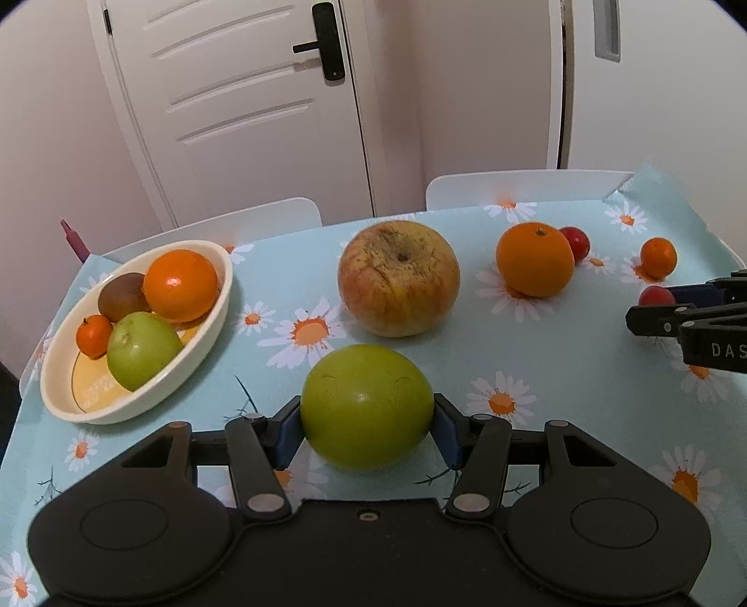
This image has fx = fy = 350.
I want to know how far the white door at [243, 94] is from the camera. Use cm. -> 88 cm.
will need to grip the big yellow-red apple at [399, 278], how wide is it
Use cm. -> 7 cm.
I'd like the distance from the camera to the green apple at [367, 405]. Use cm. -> 12 cm.
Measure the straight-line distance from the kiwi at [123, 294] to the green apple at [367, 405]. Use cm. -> 26 cm.
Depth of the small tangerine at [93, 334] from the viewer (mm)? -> 226 mm.
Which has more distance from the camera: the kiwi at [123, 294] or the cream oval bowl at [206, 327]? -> The kiwi.
